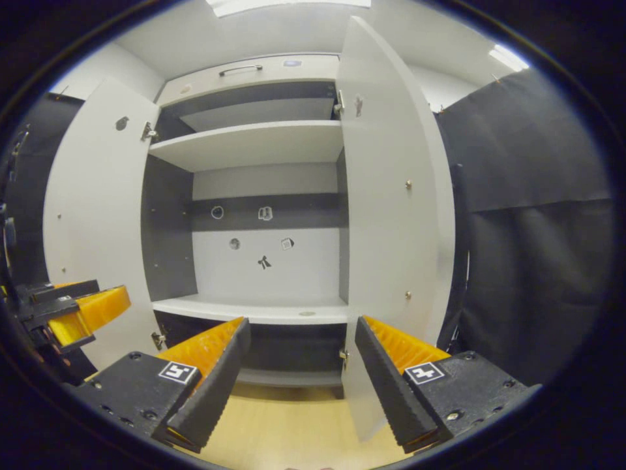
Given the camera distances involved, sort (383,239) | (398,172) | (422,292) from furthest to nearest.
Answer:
1. (383,239)
2. (398,172)
3. (422,292)

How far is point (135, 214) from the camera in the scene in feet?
1.141

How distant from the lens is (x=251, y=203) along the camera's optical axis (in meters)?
0.661

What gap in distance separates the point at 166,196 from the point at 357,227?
1.737ft

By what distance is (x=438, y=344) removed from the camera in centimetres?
96.5

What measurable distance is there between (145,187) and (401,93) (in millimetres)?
554

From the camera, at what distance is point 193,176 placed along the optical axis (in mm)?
641

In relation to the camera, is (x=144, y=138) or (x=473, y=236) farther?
(x=473, y=236)

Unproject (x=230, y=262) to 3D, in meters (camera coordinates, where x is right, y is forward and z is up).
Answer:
(-0.283, 0.674, -0.105)

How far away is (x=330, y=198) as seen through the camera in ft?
2.175

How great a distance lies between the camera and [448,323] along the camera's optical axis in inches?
37.12

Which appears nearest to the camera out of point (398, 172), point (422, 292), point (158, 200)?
point (422, 292)

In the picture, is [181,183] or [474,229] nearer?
[181,183]

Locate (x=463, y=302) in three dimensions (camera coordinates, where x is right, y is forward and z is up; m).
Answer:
(0.875, 0.912, -0.427)

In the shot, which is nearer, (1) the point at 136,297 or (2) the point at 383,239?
(2) the point at 383,239

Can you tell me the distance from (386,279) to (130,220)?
1.652 ft

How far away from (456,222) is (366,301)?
93.1cm

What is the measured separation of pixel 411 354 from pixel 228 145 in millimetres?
548

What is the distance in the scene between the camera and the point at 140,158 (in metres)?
0.335

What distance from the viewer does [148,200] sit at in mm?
403

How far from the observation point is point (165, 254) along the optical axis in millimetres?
489

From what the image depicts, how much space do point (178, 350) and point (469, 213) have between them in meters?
1.193

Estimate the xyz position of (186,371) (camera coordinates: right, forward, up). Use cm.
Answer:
(-5.4, 5.9, -6.8)
